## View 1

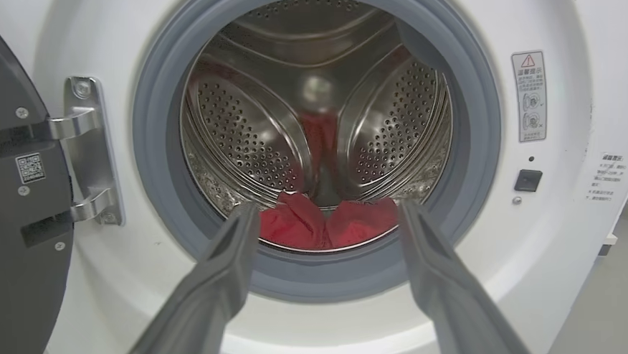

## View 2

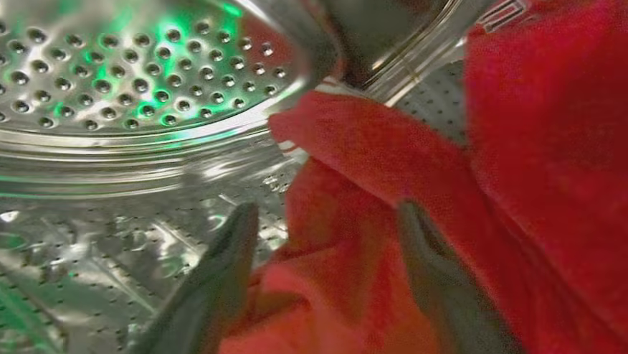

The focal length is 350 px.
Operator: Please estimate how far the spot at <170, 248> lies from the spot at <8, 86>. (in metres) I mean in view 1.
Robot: Taking depth into account, the spot at <170, 248> and the spot at <8, 86> are 0.202 m apart.
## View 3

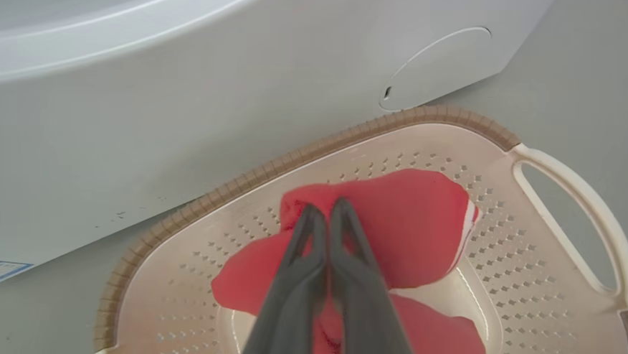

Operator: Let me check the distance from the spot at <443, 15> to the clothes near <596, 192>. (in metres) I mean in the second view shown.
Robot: The spot at <443, 15> and the clothes near <596, 192> sit about 0.197 m from each other.
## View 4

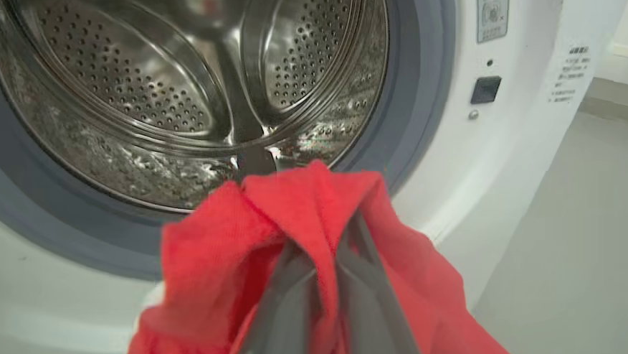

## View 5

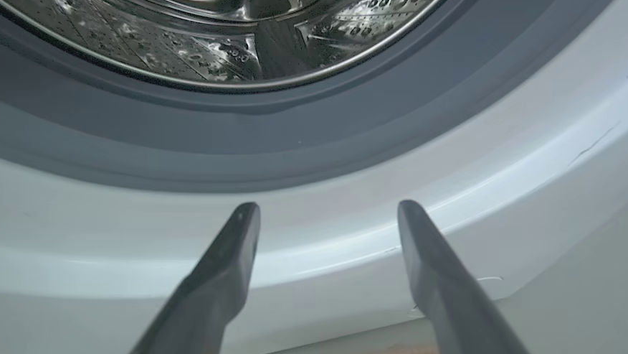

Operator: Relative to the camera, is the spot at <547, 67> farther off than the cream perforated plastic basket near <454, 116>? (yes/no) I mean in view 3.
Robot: yes
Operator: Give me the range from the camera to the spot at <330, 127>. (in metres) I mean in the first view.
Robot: The spot at <330, 127> appears at a camera distance of 0.723 m.
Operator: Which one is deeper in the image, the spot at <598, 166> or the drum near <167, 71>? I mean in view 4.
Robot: Between the drum near <167, 71> and the spot at <598, 166>, the object deeper in the scene is the spot at <598, 166>.
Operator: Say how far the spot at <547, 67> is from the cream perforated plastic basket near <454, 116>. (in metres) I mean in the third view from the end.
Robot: Taking depth into account, the spot at <547, 67> and the cream perforated plastic basket near <454, 116> are 0.282 m apart.
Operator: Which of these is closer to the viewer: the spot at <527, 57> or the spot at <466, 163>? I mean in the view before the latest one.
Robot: Comparing the spot at <527, 57> and the spot at <466, 163>, the smaller distance from the camera belongs to the spot at <527, 57>.
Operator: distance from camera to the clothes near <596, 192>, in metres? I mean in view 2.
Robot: Relative to the camera, the clothes near <596, 192> sits at a depth of 0.121 m.
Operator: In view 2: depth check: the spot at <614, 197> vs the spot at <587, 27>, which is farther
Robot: Checking the spot at <614, 197> against the spot at <587, 27>, the farther from the camera turns out to be the spot at <587, 27>.
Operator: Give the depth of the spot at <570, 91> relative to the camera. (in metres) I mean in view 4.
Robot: Relative to the camera, the spot at <570, 91> sits at a depth of 0.291 m.
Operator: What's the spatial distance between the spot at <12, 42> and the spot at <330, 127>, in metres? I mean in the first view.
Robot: Straight-line distance, the spot at <12, 42> to the spot at <330, 127>: 0.513 m.
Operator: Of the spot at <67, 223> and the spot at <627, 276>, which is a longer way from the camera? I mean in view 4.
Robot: When the spot at <67, 223> and the spot at <627, 276> are compared by camera distance, the farther is the spot at <627, 276>.
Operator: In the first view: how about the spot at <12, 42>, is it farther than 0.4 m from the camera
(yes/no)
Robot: no
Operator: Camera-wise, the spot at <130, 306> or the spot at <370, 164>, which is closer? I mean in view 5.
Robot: Of the spot at <130, 306> and the spot at <370, 164>, nearest the camera position is the spot at <370, 164>.
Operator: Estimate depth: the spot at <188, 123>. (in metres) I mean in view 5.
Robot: Relative to the camera, the spot at <188, 123> sits at a depth of 0.216 m.
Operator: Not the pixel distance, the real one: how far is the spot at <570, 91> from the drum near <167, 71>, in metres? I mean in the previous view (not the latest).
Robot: As the crow flies, the spot at <570, 91> to the drum near <167, 71> is 0.551 m.
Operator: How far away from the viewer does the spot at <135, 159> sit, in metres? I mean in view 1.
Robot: The camera is separated from the spot at <135, 159> by 0.346 m.
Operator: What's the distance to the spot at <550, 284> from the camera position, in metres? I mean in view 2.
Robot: The depth of the spot at <550, 284> is 0.123 m.
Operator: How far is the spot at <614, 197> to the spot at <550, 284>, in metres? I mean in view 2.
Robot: As the crow flies, the spot at <614, 197> to the spot at <550, 284> is 0.038 m.
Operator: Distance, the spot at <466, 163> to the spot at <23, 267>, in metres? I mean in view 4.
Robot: The distance separating the spot at <466, 163> and the spot at <23, 267> is roughly 0.387 m.
